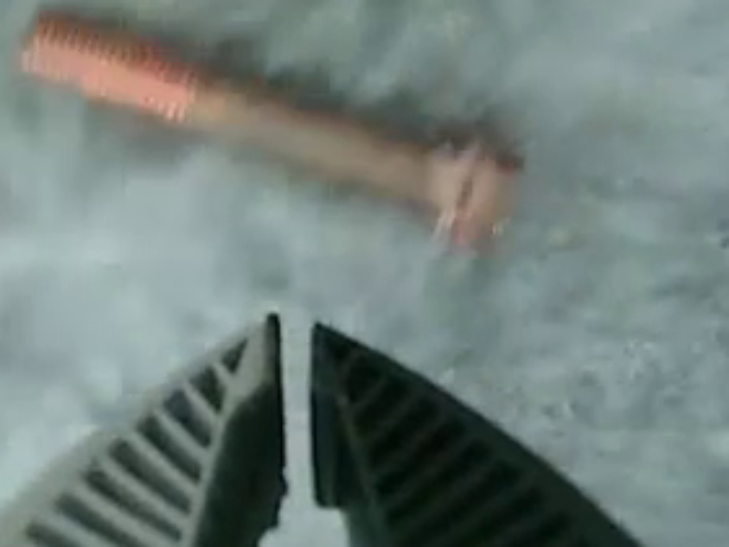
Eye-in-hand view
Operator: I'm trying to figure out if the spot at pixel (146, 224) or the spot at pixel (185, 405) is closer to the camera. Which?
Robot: the spot at pixel (185, 405)
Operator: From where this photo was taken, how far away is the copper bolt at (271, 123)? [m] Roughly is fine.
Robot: roughly 0.17 meters
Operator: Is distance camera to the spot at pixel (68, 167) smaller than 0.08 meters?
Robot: nope
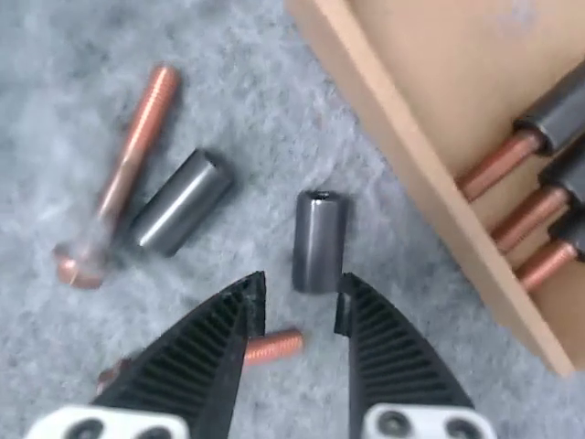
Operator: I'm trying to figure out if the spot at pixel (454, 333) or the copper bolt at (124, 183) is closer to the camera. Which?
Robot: the copper bolt at (124, 183)
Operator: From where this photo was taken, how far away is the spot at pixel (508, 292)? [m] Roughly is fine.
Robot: roughly 0.13 meters
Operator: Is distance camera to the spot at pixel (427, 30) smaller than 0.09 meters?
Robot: nope
